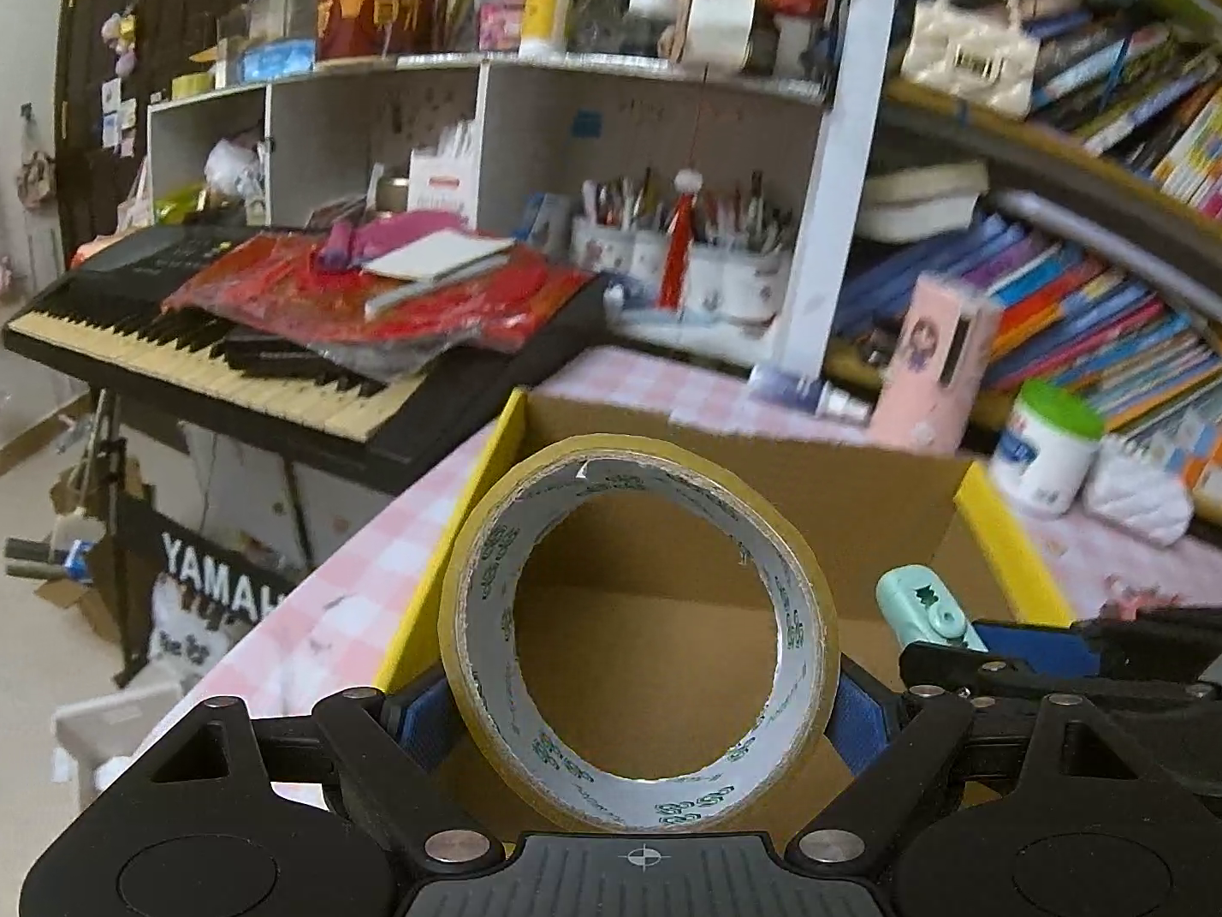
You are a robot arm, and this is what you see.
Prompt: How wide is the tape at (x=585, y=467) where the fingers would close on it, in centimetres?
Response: It's about 7.8 centimetres across.

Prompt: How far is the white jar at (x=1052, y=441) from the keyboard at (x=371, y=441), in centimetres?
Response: Somewhere around 54.5 centimetres.

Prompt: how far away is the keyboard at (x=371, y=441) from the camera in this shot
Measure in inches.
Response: Approximately 17.2 inches.

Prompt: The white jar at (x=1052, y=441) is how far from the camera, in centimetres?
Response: Close to 46.3 centimetres.

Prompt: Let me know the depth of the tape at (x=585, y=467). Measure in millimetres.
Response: About 127 millimetres.

